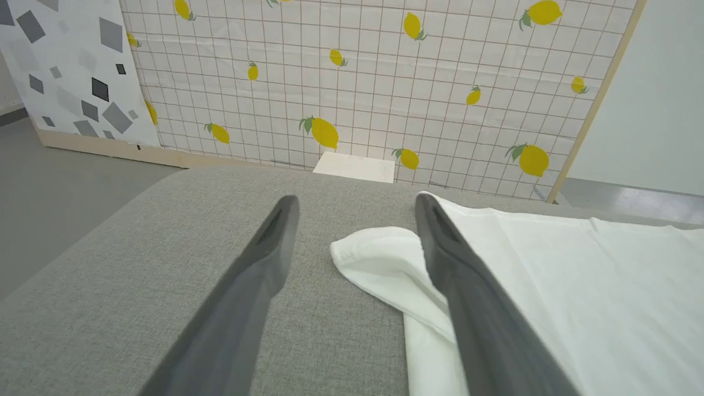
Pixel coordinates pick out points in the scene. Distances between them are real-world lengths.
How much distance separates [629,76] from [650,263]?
83.5cm

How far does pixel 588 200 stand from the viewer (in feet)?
3.395

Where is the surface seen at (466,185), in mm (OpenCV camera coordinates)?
(330, -39, 869)

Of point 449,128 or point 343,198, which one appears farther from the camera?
point 449,128

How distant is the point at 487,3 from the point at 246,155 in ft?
2.495

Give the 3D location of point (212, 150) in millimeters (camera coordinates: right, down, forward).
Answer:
(-453, -156, 945)

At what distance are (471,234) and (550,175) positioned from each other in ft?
2.239

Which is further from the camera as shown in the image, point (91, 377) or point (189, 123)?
point (189, 123)

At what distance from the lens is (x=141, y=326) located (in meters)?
0.195

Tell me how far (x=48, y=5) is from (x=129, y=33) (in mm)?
258

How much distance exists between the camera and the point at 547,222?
315mm

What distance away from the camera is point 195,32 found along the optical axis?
74.1 centimetres

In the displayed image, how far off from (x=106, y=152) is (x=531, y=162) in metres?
1.377

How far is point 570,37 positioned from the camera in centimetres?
63.0

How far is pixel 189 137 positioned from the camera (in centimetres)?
93.1

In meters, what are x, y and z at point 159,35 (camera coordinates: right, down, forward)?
(-0.522, -0.439, 0.758)

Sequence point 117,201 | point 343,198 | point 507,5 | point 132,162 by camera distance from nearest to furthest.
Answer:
point 343,198, point 507,5, point 117,201, point 132,162

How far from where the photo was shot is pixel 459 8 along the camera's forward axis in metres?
0.635

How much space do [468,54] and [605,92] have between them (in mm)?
333

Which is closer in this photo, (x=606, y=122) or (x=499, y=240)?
(x=499, y=240)

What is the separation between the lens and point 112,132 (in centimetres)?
96.5

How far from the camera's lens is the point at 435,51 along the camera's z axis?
2.268 ft

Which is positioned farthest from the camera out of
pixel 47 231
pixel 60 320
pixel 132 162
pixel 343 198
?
pixel 132 162
